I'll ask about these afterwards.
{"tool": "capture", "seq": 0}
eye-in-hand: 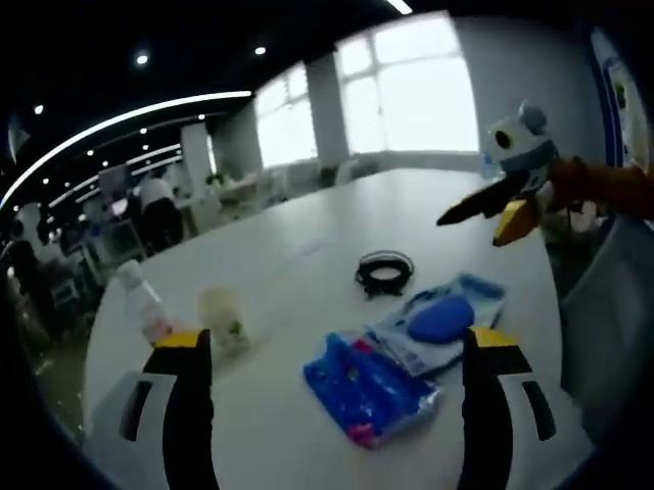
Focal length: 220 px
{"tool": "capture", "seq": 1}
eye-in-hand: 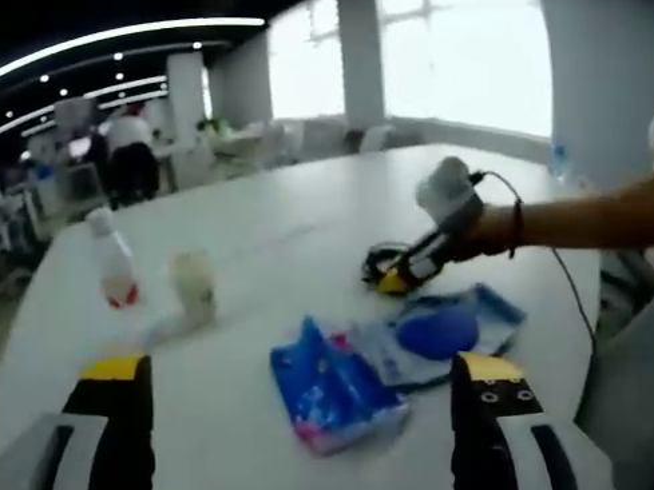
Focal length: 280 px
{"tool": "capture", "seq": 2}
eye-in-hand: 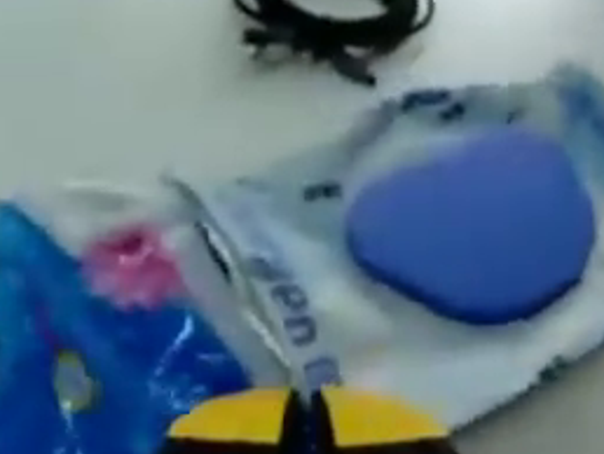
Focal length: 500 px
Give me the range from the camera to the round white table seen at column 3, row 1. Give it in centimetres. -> Approximately 24.3 cm.
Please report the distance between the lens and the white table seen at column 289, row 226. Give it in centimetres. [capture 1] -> Approximately 62.0 cm.
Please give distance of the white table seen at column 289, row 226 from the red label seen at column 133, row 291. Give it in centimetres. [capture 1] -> Approximately 39.1 cm.
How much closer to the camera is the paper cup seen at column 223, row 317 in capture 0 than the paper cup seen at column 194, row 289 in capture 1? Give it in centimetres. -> 7.2 cm.
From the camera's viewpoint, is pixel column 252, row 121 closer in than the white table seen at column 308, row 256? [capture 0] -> No.
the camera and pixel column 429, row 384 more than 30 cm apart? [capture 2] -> No.
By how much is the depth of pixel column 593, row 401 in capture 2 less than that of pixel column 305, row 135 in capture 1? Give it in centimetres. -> 223.4 cm.
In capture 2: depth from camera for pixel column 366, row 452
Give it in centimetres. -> Approximately 8.6 cm.
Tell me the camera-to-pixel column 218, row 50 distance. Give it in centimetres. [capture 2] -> Approximately 22.6 cm.
